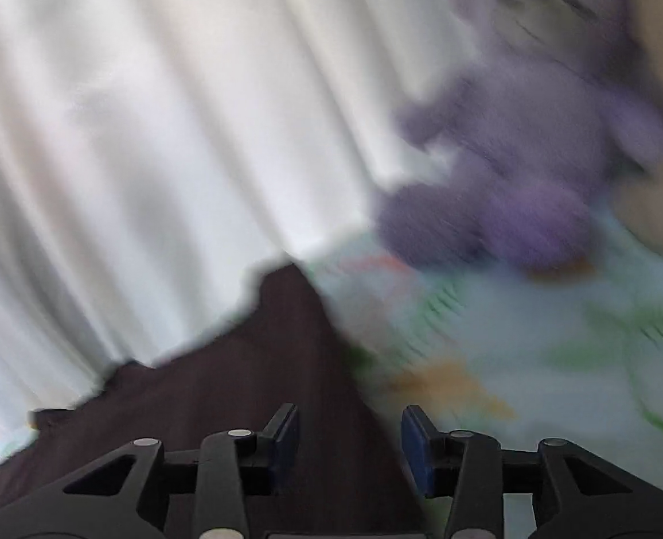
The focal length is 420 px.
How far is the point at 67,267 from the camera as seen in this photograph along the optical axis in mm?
534

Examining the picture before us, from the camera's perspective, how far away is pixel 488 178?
34.0 centimetres

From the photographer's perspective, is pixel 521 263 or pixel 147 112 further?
pixel 147 112

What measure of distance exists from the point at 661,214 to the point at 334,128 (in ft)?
1.312

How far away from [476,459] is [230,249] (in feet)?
1.805

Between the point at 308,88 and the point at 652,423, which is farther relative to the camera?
the point at 308,88

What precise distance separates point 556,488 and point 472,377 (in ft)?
0.606

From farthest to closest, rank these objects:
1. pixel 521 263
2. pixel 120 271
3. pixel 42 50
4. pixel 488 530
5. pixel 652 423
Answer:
pixel 120 271 > pixel 42 50 > pixel 521 263 > pixel 652 423 > pixel 488 530

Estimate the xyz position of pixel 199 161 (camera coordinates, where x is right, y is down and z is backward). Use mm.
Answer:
(-171, -142, -526)

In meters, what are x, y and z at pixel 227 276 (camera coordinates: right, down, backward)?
(-0.151, 0.009, -0.612)

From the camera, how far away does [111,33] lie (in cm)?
41.8

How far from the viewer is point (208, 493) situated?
0.065 m

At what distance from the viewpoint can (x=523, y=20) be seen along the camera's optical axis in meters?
0.308

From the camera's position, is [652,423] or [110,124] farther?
[110,124]

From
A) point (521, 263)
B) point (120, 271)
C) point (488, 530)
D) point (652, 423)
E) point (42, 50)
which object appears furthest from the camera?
point (120, 271)

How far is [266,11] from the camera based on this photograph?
44.9 centimetres

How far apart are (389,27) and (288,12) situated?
0.131m

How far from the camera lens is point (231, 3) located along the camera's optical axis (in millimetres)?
436

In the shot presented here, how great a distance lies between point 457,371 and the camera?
24.9 cm

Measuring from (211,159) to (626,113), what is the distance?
1.560 ft

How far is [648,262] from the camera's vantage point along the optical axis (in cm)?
26.1

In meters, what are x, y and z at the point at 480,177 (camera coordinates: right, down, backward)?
(0.125, -0.080, -0.341)

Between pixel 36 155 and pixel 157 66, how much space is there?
7.82 inches
